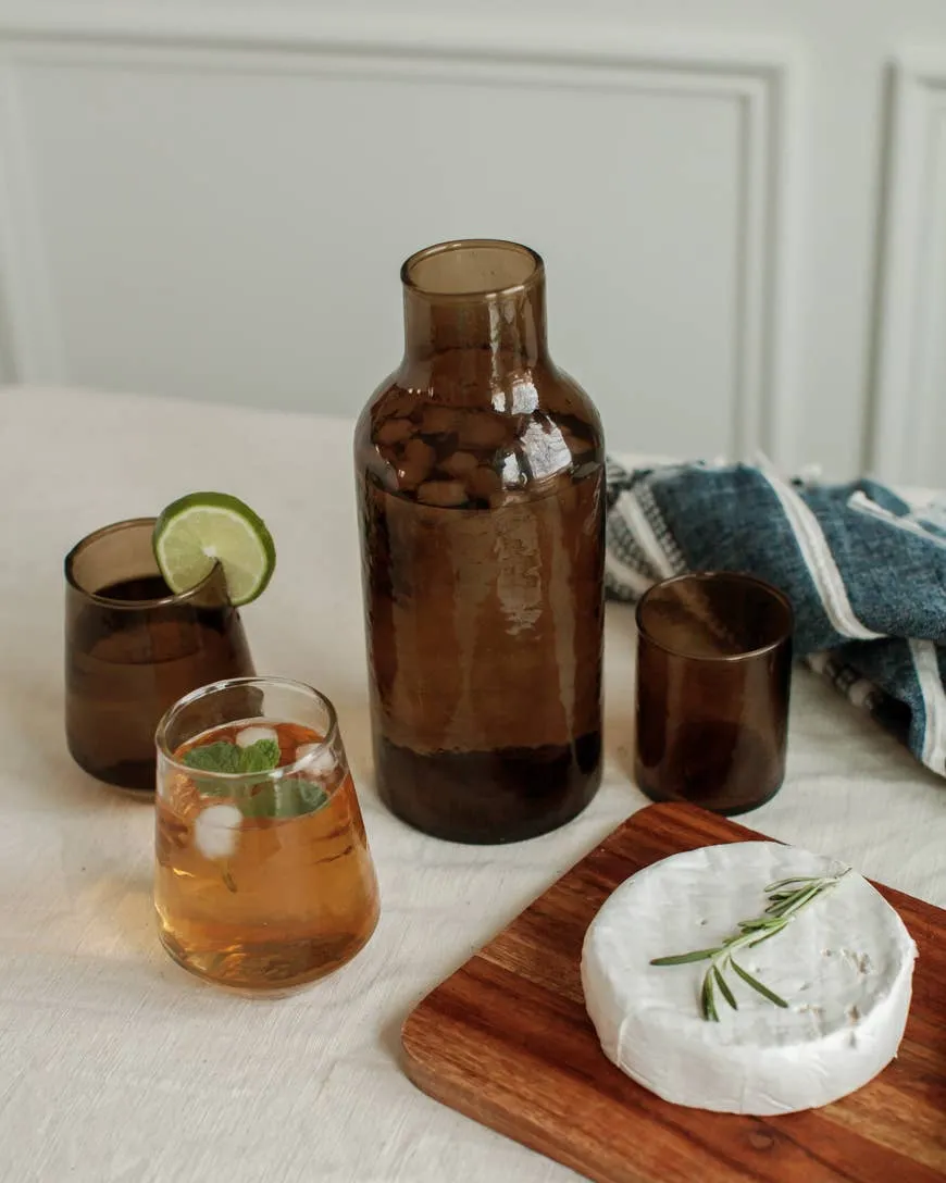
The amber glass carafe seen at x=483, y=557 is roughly 9.0 cm across.
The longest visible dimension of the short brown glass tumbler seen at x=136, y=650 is 10.9 cm.
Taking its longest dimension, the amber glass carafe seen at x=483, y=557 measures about 22.9 cm.
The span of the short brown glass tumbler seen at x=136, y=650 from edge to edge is 7.6 cm.
